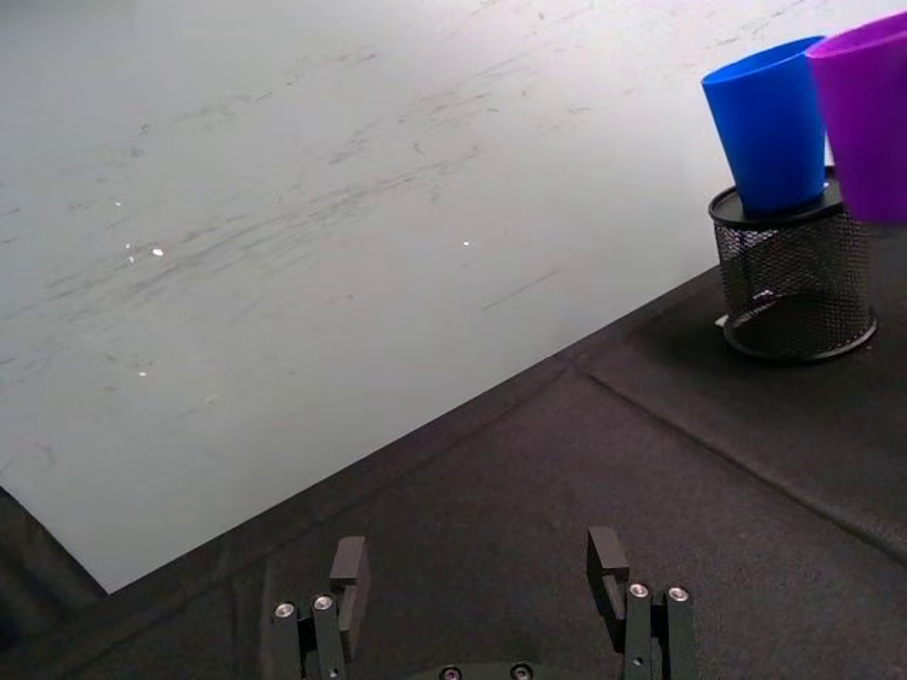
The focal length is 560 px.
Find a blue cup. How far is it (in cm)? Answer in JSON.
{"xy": [763, 99], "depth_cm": 29.4}
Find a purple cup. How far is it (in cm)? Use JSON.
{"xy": [858, 64], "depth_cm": 22.6}
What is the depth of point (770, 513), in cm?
26.2
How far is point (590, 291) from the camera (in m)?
0.766
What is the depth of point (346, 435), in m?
0.720
